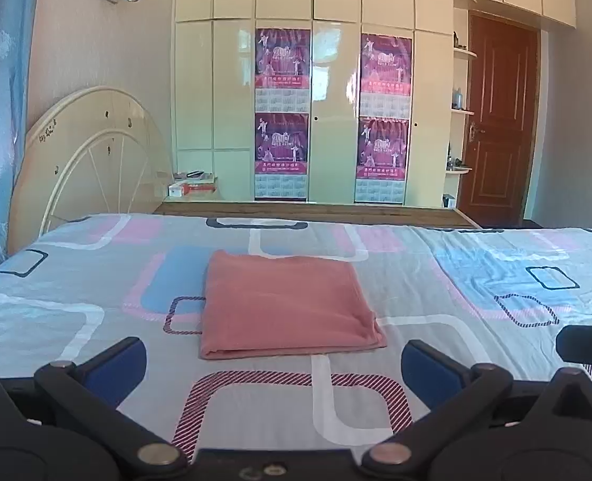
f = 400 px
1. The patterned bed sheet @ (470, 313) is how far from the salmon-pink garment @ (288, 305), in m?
0.30 m.
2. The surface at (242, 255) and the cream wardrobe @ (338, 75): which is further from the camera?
The cream wardrobe @ (338, 75).
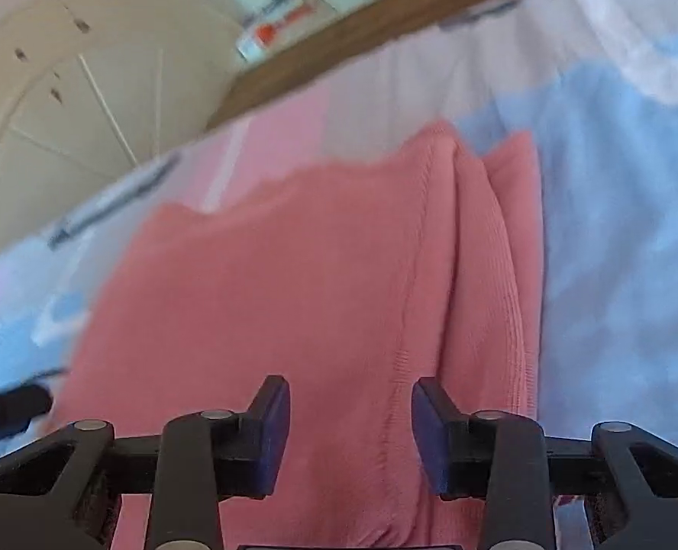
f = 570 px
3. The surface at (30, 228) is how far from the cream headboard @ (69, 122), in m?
0.35 m.
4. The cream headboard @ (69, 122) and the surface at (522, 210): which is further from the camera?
The cream headboard @ (69, 122).
